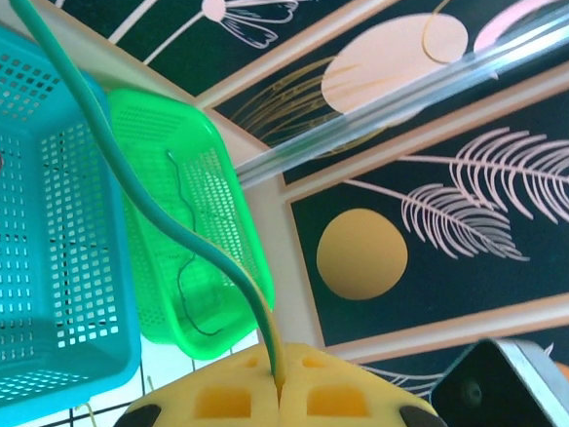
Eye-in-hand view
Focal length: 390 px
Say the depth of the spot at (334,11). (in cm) 53.4
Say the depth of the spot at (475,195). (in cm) 67.5
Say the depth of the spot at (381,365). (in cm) 69.6
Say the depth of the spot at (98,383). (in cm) 32.9
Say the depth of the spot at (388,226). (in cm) 73.8
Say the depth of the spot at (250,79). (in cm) 62.7
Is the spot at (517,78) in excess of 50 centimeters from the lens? Yep
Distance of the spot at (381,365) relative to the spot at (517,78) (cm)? 55.7
